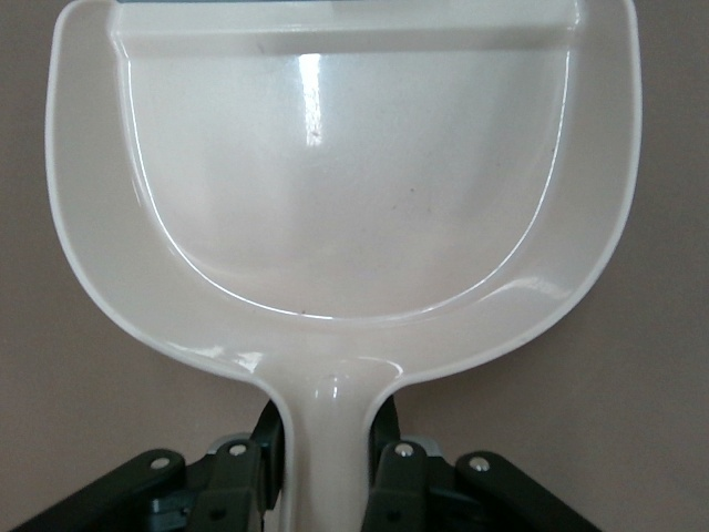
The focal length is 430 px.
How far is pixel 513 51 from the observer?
196mm

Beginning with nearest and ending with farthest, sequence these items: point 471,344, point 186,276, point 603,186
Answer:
point 471,344
point 603,186
point 186,276

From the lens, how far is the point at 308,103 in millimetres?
200

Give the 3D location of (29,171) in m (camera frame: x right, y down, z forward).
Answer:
(-0.163, -0.049, 0.211)

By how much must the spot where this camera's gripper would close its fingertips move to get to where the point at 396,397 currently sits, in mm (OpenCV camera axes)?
(28, -2, 40)

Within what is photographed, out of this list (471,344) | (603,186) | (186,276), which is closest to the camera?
(471,344)

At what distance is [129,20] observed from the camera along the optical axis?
199mm

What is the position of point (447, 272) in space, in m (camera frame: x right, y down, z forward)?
(0.041, 0.001, 0.198)

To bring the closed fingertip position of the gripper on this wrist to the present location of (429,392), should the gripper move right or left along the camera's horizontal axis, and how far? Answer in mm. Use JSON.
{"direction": "right", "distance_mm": 44}

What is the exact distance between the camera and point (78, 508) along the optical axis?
0.307ft

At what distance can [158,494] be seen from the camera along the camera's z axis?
0.10 meters

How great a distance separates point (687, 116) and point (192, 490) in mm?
254

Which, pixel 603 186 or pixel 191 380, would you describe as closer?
pixel 603 186

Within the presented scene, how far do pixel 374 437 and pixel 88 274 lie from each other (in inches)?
4.46

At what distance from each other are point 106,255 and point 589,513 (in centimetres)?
24.1

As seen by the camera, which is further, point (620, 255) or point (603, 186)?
point (620, 255)

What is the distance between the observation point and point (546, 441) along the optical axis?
0.20m

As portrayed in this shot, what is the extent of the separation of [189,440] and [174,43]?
18.9 centimetres

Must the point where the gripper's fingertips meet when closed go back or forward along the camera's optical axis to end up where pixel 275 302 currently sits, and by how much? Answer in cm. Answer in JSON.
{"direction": "forward", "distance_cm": 3.3}

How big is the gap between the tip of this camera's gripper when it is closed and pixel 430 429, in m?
0.06

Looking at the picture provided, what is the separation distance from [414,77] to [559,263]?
106 mm

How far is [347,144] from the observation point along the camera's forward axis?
20.0cm

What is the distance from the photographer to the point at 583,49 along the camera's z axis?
19.2cm

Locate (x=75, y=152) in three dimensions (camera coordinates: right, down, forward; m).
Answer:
(-0.115, -0.048, 0.174)

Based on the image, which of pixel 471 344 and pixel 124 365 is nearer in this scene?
pixel 471 344

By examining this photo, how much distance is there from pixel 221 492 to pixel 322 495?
0.156ft

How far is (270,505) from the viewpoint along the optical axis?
12.8 cm
